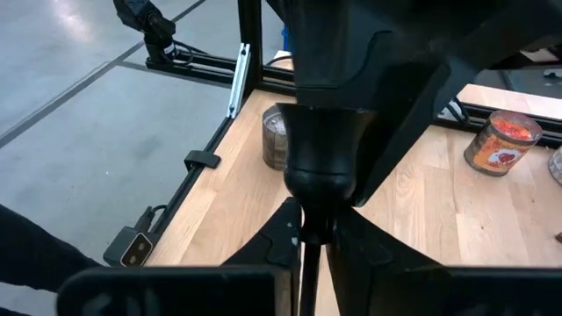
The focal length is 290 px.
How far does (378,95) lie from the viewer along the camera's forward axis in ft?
0.27

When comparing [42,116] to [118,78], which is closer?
[42,116]

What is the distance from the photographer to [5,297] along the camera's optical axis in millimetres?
1118

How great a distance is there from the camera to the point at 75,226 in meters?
1.37

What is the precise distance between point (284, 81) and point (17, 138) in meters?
2.02

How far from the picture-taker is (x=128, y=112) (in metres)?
1.97

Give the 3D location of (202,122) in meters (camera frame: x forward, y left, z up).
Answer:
(1.929, 0.547, 0.254)

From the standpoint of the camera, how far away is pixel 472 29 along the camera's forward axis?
7.3 cm

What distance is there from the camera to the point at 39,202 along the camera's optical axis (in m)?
1.46

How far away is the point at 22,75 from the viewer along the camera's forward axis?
2248 mm

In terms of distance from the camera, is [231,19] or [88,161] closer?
[88,161]

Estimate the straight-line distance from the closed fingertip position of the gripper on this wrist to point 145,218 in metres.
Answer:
0.35

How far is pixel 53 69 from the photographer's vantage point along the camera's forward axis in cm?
232.0

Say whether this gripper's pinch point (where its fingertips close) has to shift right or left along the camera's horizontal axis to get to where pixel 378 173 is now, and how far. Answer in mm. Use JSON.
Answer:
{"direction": "right", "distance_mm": 21}

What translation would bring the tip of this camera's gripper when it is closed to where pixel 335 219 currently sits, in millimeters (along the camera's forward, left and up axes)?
(-24, -5, 1)

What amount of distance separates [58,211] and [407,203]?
1666 mm

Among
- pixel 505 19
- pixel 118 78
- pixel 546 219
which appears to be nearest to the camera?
pixel 505 19

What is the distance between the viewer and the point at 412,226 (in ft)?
1.41

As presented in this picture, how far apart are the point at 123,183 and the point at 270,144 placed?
140.2cm

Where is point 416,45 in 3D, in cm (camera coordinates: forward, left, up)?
(7.6, -3.6, 3.1)

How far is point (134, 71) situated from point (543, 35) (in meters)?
2.70

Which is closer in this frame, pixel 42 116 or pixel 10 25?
pixel 42 116

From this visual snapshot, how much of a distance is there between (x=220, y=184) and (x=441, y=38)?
0.44 metres

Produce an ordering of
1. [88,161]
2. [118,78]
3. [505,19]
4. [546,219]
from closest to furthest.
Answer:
[505,19] < [546,219] < [88,161] < [118,78]

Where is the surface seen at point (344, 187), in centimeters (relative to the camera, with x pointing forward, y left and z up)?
(8.7, -1.9, -0.9)

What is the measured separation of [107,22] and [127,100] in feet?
5.02

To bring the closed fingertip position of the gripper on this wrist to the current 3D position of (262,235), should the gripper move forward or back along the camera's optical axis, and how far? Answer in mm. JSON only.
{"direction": "back", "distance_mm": 36}
